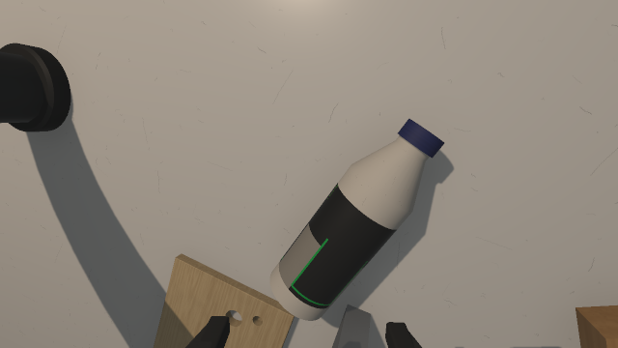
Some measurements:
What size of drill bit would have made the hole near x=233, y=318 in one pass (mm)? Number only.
19
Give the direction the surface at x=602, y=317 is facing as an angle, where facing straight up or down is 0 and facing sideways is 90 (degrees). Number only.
90
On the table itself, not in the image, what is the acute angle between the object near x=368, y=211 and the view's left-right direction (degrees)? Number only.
56
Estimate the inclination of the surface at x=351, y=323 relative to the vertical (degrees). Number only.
0
